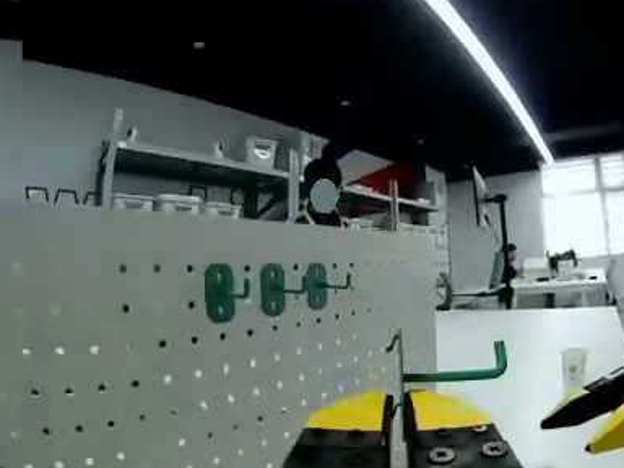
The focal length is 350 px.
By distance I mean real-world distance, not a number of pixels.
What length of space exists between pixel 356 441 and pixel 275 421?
0.24 metres

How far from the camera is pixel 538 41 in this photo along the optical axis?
7.131 feet

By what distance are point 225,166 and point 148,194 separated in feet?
2.22

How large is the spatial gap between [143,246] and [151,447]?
0.14 metres

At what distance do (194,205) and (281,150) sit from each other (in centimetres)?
105.8

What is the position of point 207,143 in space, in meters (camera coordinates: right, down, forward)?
(-0.981, -0.798, 2.966)

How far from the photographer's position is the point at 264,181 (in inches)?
119.40

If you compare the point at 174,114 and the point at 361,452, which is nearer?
the point at 361,452

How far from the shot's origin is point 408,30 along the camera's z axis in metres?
2.31

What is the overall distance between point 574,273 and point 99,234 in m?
4.14

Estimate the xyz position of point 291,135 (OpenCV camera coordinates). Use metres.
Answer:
(-0.248, -1.058, 3.650)

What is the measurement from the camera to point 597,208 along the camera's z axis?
13.520 ft

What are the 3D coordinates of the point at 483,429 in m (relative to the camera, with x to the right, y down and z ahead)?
(0.040, 0.050, 0.068)

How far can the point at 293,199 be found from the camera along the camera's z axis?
9.259 ft

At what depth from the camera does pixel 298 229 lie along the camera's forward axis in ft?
1.04

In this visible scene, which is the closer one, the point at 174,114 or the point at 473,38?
the point at 473,38

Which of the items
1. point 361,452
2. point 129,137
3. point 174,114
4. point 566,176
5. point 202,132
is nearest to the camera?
point 361,452

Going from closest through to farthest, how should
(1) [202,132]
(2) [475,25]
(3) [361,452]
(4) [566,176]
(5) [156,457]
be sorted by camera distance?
(3) [361,452]
(5) [156,457]
(2) [475,25]
(1) [202,132]
(4) [566,176]

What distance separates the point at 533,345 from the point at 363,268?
100.1 cm

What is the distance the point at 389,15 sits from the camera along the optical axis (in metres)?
2.15

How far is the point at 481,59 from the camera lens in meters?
2.25

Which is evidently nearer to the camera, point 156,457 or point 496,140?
point 156,457

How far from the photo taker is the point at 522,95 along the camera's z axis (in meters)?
3.07
